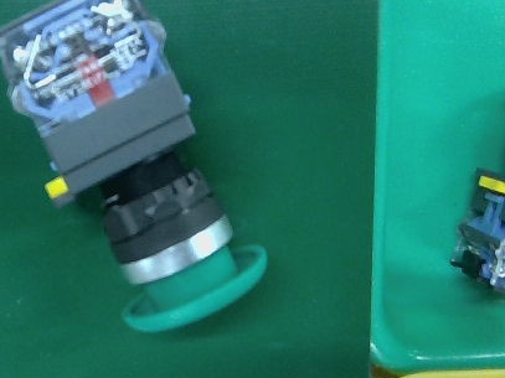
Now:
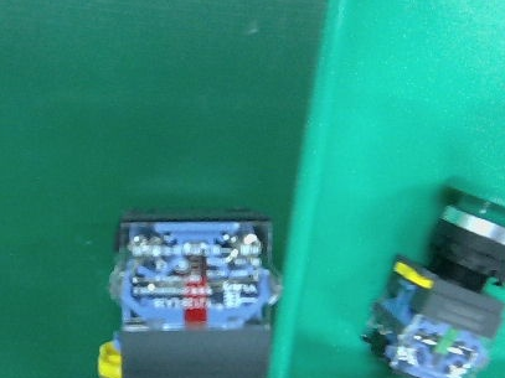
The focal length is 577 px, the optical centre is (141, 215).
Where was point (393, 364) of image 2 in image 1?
[493, 282]
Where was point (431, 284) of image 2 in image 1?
out of view
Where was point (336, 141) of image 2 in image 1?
[399, 60]
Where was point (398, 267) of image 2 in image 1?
[483, 181]
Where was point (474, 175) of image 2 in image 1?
out of view
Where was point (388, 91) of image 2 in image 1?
out of view
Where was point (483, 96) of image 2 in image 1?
out of view
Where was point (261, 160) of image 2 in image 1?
[341, 68]
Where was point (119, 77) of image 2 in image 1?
[184, 2]
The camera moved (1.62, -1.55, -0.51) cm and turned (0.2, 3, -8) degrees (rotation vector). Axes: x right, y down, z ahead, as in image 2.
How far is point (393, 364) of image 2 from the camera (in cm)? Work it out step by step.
Match in image 1: (493, 282)
Lens distortion: small
With the camera's turn undone = (493, 282) rotated by (-0.2, -3, 8) degrees = (441, 327)
Shift in x = 441 - 393 = 48 px
Pixels from centre = 441 - 141 = 300 px
Depth = (focal length · move right - pixels from centre · move ahead) / shift = (577 · 1.62 - 300 · (-0.51)) / 48 = (934.74 - (-153)) / 48 = 1087.74 / 48 = 22.7 cm
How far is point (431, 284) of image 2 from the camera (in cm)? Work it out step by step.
Match in image 1: out of view, so can't triangulate
Depth by eye ≈ 22.1 cm
